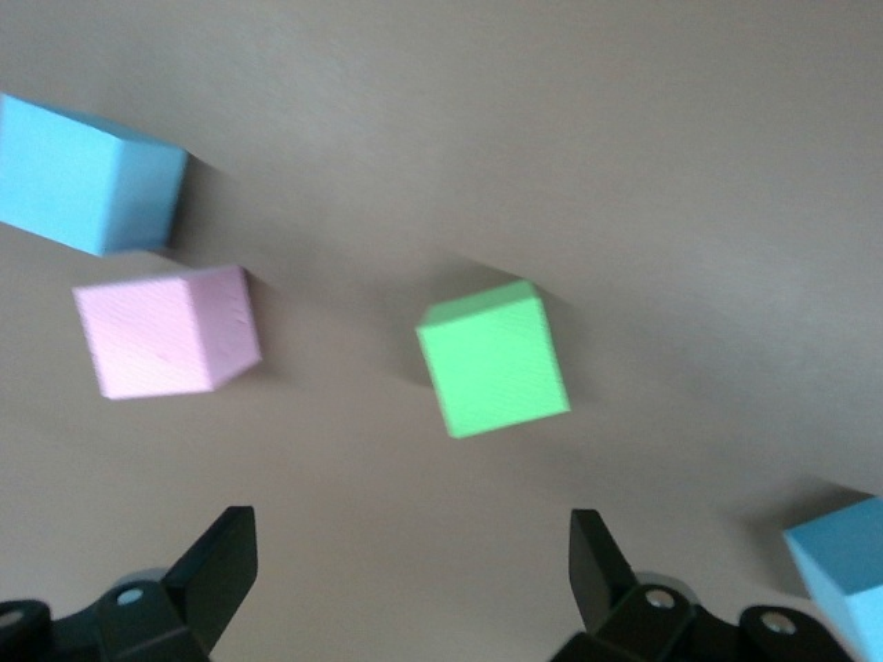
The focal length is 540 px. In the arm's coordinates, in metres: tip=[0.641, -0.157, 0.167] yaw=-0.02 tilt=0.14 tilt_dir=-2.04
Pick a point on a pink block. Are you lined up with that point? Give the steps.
Pink block: pixel (167, 333)
Spot straight below the gripper: (439, 412)
Error right in the picture ≈ -0.140 m
Error up in the picture ≈ 0.042 m
Picture right, in the arm's axes = (cos(yaw), sin(yaw)) = (cos(-0.02), sin(-0.02)) = (1.000, -0.020)
Picture up, in the arm's axes = (-sin(yaw), cos(yaw)) = (0.020, 1.000)
Move = error right × picture right + error up × picture up = -0.140 × (1.000, -0.020) + 0.042 × (0.020, 1.000) = (-0.139, 0.045) m
New position = tip + move = (0.641, -0.157) + (-0.139, 0.045) = (0.502, -0.112) m
Length of the move = √((-0.139)² + 0.045²) = 0.146 m
Lined up (within 0.02 m)? 0.146 ≥ 0.02, so no
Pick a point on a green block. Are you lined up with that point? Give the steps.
Green block: pixel (493, 356)
Spot straight below the gripper: (439, 412)
Error right in the picture ≈ 0.027 m
Error up in the picture ≈ 0.030 m
Picture right, in the arm's axes = (cos(yaw), sin(yaw)) = (cos(-0.02), sin(-0.02)) = (1.000, -0.020)
Picture up, in the arm's axes = (-sin(yaw), cos(yaw)) = (0.020, 1.000)
Move = error right × picture right + error up × picture up = 0.027 × (1.000, -0.020) + 0.030 × (0.020, 1.000) = (0.028, 0.029) m
New position = tip + move = (0.641, -0.157) + (0.028, 0.029) = (0.669, -0.128) m
Length of the move = √(0.028² + 0.029²) = 0.040 m
Lined up (within 0.02 m)? 0.040 ≥ 0.02, so no
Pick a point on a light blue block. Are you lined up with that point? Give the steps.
Light blue block: pixel (87, 174)
Spot straight below the gripper: (439, 412)
Error right in the picture ≈ -0.169 m
Error up in the picture ≈ 0.122 m
Picture right, in the arm's axes = (cos(yaw), sin(yaw)) = (cos(-0.02), sin(-0.02)) = (1.000, -0.020)
Picture up, in the arm's axes = (-sin(yaw), cos(yaw)) = (0.020, 1.000)
Move = error right × picture right + error up × picture up = -0.169 × (1.000, -0.020) + 0.122 × (0.020, 1.000) = (-0.167, 0.125) m
New position = tip + move = (0.641, -0.157) + (-0.167, 0.125) = (0.474, -0.032) m
Length of the move = √((-0.167)² + 0.125²) = 0.209 m
Lined up (within 0.02 m)? 0.209 ≥ 0.02, so no
